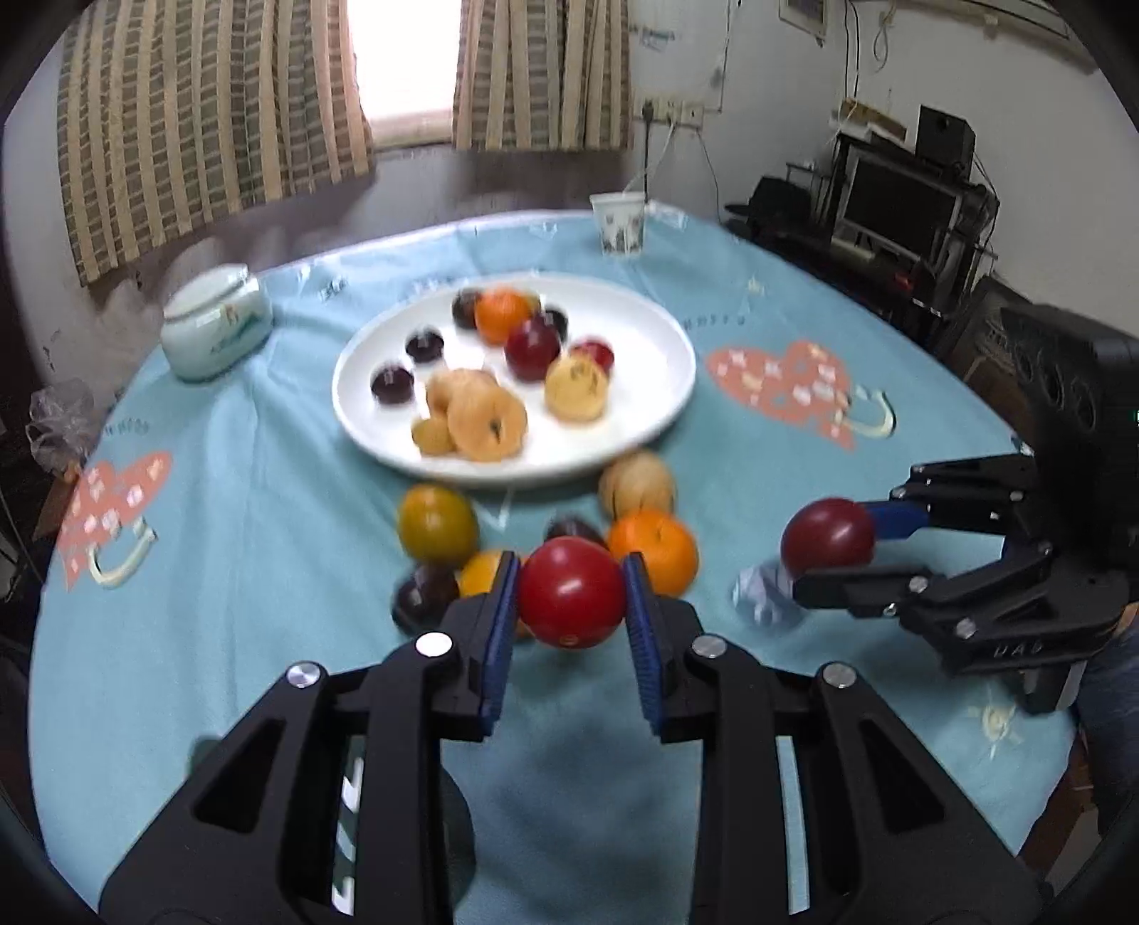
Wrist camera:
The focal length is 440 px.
- quick check: the bright red fruit or the worktop closer to cam?
[a] the worktop
[b] the bright red fruit
- b
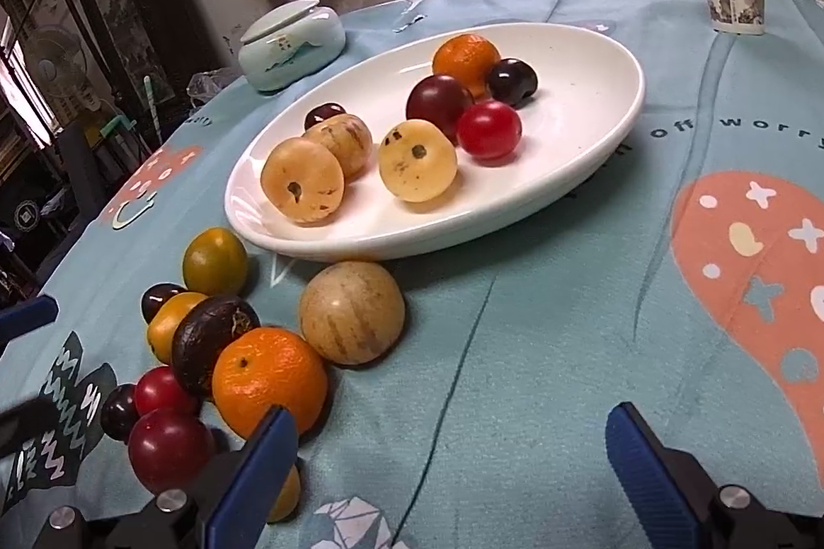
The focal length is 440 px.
- quick check: the white oval plate or the tan melon closer to cam?
[a] the tan melon
[b] the white oval plate
- a
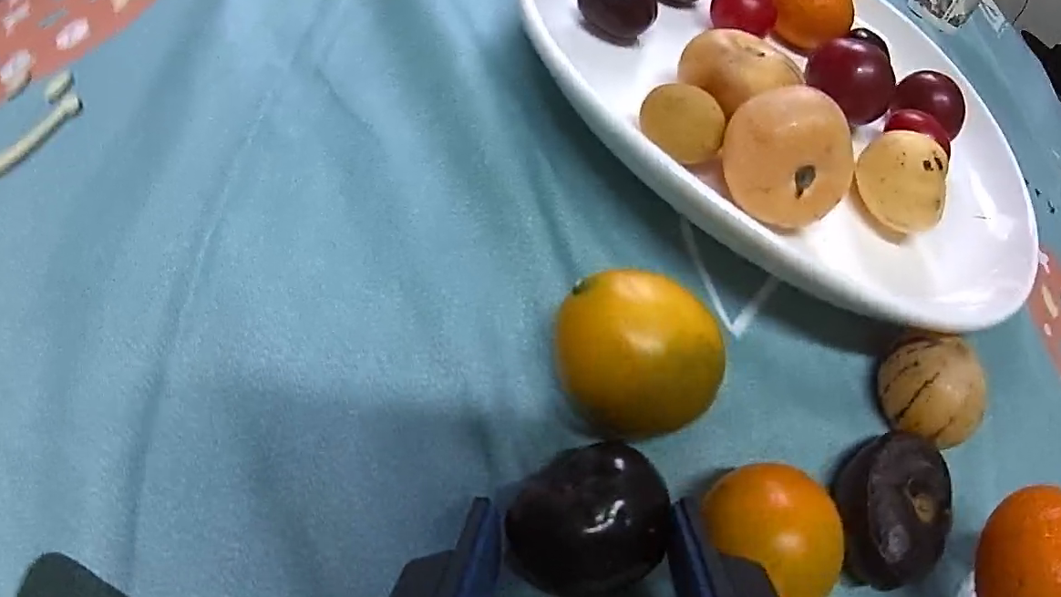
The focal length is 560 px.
- quick check: the white oval plate or the dark plum closer to cam?
[a] the dark plum
[b] the white oval plate
- a
